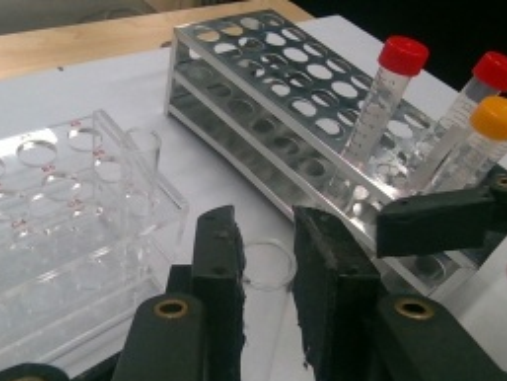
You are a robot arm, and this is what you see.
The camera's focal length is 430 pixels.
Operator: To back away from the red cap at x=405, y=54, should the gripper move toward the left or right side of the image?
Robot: Left
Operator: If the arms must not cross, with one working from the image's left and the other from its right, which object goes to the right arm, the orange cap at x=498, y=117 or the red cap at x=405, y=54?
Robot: The orange cap
